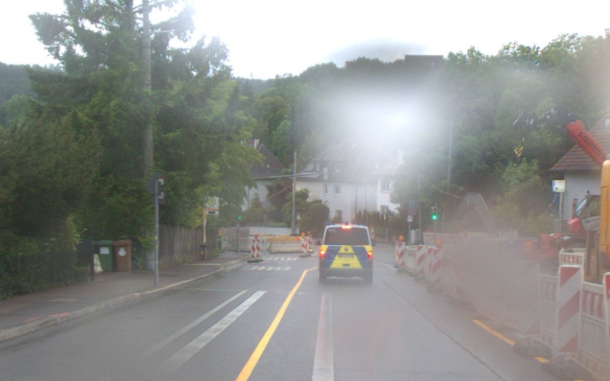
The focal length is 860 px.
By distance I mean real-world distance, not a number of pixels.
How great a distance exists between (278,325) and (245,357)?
4.13 m

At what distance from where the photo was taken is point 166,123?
109 ft

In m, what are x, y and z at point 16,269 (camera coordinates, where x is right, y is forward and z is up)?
(-6.70, 19.89, -1.75)

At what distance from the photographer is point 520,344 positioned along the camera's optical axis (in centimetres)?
1243

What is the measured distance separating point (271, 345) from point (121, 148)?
20.4 metres

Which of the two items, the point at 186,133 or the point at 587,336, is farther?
the point at 186,133

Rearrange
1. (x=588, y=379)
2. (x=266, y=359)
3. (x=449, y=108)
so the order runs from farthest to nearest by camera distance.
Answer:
(x=449, y=108), (x=266, y=359), (x=588, y=379)

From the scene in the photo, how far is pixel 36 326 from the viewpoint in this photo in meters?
13.5

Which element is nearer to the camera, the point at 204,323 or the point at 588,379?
the point at 588,379

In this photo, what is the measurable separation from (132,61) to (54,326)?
777 inches

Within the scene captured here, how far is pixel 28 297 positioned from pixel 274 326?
23.0 ft

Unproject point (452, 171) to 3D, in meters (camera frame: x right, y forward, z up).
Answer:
(13.59, 79.24, 1.69)

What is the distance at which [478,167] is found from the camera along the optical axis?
2796 inches

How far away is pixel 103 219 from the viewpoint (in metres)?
31.3

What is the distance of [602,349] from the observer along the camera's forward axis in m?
9.65

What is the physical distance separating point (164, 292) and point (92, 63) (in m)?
10.0

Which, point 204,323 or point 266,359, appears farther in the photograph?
point 204,323

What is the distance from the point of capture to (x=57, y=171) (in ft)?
65.1

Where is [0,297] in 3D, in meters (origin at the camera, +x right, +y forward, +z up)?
(-6.72, 18.88, -2.25)

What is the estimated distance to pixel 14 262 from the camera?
778 inches

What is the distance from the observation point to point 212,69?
32499 mm

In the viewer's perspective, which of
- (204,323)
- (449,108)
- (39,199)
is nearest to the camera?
(204,323)

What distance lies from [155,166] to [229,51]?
495cm
